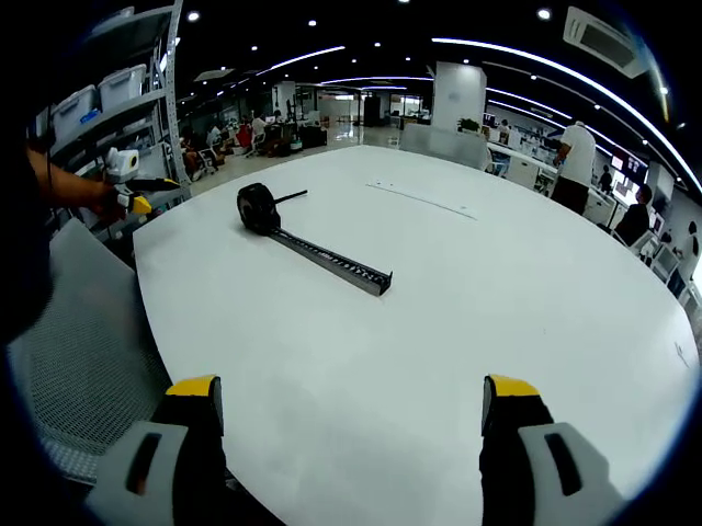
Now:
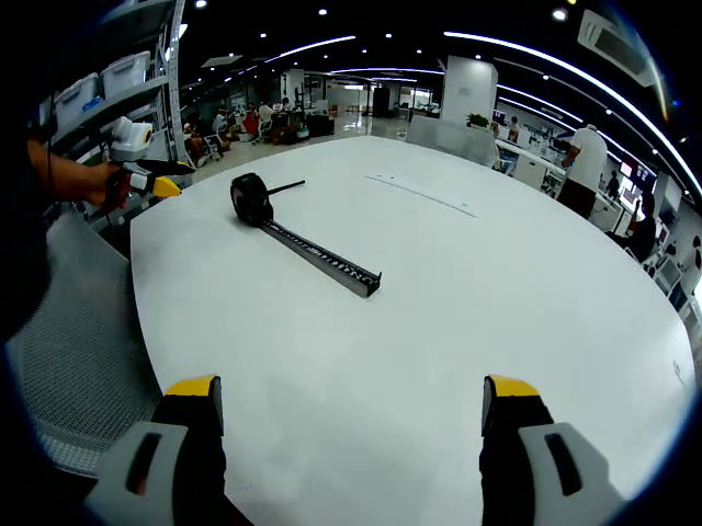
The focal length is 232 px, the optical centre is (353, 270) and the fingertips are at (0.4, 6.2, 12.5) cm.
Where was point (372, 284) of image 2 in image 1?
[384, 283]
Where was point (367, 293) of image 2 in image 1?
[380, 292]
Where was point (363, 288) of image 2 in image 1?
[376, 288]
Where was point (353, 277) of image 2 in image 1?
[365, 278]
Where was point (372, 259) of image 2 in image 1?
[378, 258]
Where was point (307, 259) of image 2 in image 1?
[319, 263]
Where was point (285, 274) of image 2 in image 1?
[294, 278]
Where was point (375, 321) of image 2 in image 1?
[385, 321]
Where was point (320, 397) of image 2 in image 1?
[324, 399]
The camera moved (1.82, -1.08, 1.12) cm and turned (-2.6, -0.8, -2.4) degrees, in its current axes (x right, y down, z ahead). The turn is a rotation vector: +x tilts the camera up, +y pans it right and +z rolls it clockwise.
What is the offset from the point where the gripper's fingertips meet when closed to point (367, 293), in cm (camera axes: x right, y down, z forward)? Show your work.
In image 1: (380, 292)
Lens distortion: small
With the camera's turn undone = (380, 292) rotated by (2.6, 0.8, 2.4) degrees = (382, 283)
Disparity in x = 382 - 367 = 15 px
Pixels from centre = 382 - 353 = 29 px
Depth = (focal length × move right - pixels from centre × move ahead) / disparity = (232 × 1.82 - 29 × 1.12) / 15 = (422.24 - 32.48) / 15 = 389.76 / 15 = 26.0 cm
Right of the camera ≈ 1.7 cm
Down from the camera ≈ 2.5 cm
Offset = (right, down, depth) - fingertips = (1.7, 2.5, 26.0) - (0.4, 6.2, 12.5) = (1.3, -3.7, 13.5) cm
Would the fingertips close on that exact spot? no
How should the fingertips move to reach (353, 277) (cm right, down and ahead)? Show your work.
In image 1: (365, 278)
Lens distortion: small
With the camera's turn undone = (365, 278) rotated by (2.6, 0.8, 2.4) degrees = (368, 268)
Disparity in x = 368 - 353 = 15 px
Pixels from centre = 368 - 353 = 15 px
Depth = (focal length × move right - pixels from centre × move ahead) / disparity = (232 × 1.82 - 15 × 1.12) / 15 = (422.24 - 16.8) / 15 = 405.44 / 15 = 27.0 cm
Right of the camera = (x - centre x) × depth / focal length = (353 - 353) × 27.0 / 232 = 0.0 cm
Down from the camera = (y - centre y) × depth / focal length = (277 - 270) × 27.0 / 232 = 0.8 cm
Offset = (right, down, depth) - fingertips = (0.0, 0.8, 27.0) - (0.4, 6.2, 12.5) = (-0.4, -5.4, 14.5) cm
Would the fingertips close on that exact spot? no
